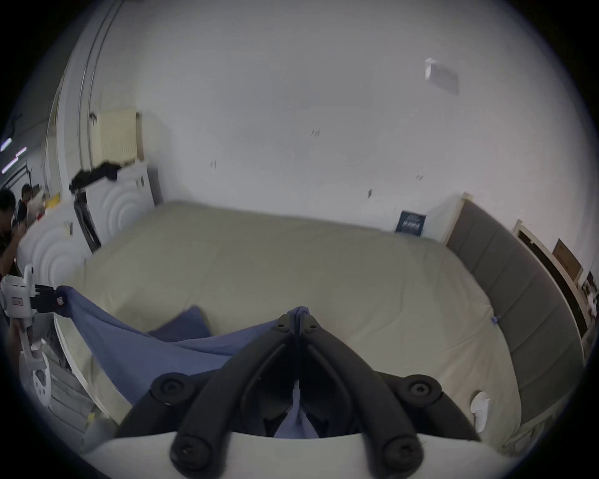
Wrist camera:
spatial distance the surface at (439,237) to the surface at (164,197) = 214.4 cm
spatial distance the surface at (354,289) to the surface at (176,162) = 140.2 cm
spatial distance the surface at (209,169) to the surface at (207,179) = 7.4 cm
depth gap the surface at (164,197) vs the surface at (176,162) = 17.9 cm
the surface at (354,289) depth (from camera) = 55.9 cm
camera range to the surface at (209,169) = 101.7 cm
